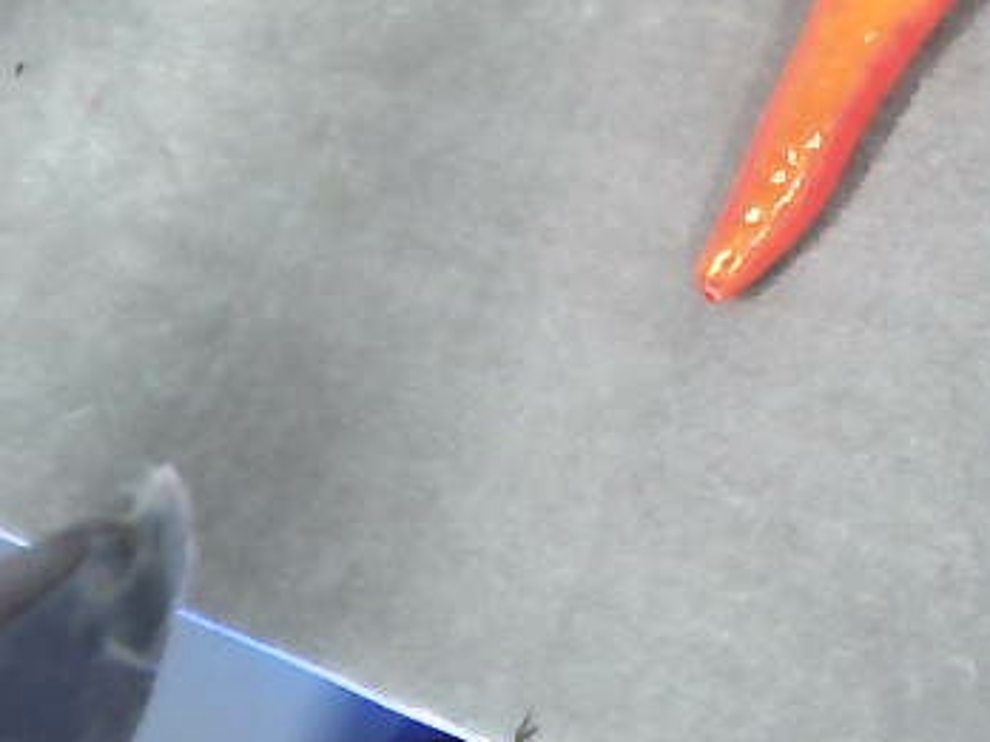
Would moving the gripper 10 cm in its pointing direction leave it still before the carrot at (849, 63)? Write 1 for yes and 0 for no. 1
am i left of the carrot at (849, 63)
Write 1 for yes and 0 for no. 1
